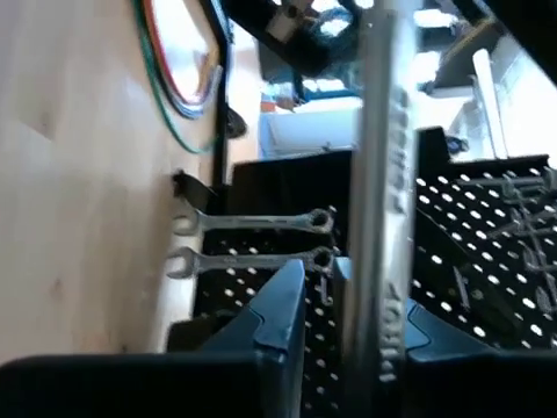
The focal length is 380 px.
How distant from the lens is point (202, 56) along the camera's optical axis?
557mm

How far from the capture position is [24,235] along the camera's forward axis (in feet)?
0.730

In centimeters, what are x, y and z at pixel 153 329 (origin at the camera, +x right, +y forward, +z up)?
(-12.3, 37.1, -11.9)

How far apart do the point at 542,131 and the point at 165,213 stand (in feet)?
11.990

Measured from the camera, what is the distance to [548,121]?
3.104 meters

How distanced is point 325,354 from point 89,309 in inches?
8.55

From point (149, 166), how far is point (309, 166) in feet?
0.530

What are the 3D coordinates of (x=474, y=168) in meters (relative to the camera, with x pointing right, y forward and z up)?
(0.221, 0.419, 0.045)

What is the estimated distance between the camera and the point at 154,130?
1.302 ft

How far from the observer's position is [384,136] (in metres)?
0.062

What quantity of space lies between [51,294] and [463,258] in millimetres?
358

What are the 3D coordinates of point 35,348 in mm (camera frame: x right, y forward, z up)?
(-145, 225, -84)

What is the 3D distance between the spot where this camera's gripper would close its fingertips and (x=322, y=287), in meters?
0.288

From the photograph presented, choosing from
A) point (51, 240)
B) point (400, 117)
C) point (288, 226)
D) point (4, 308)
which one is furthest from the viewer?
point (288, 226)

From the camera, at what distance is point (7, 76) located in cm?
21.6

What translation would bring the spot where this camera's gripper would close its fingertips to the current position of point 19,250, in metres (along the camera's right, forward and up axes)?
(-0.162, 0.108, -0.005)

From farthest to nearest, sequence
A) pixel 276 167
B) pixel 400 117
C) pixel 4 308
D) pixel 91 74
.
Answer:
1. pixel 276 167
2. pixel 91 74
3. pixel 4 308
4. pixel 400 117

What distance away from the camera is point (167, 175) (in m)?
0.420

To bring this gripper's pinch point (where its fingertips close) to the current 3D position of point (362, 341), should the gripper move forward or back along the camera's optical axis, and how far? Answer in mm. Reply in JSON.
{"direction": "back", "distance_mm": 45}

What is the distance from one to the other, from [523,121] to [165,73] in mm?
3723

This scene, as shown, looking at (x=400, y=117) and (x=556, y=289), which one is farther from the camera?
(x=556, y=289)

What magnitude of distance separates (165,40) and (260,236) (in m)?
0.250

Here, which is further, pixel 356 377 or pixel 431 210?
pixel 431 210

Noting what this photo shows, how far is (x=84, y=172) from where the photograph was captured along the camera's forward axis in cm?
27.9

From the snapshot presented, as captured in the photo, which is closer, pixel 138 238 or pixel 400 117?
pixel 400 117

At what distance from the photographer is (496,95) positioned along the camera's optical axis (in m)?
3.486

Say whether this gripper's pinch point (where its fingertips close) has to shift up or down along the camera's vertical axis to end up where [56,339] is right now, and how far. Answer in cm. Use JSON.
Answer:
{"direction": "down", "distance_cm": 6.5}
